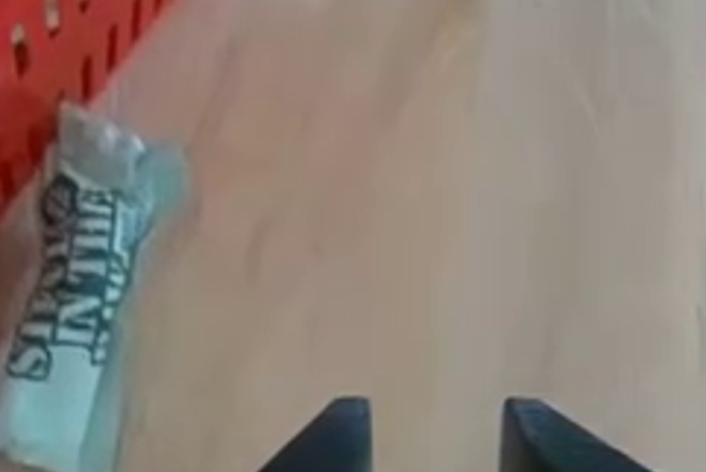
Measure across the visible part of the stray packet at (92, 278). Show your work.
Real span ≈ 5.0 cm
Endpoints: (27, 466), (141, 139)
Span in the image = √((141 - 27)² + (466 - 139)²) = 346 px
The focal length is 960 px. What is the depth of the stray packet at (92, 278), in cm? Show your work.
Distance = focal length × real span / span in the image = 960 × 5.0 / 346 = 13.9 cm
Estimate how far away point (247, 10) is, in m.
0.176
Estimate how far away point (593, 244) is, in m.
0.165
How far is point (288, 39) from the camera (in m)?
0.174
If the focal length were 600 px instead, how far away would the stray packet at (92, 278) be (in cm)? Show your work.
Distance = focal length × real span / span in the image = 600 × 5.0 / 346 = 8.7 cm
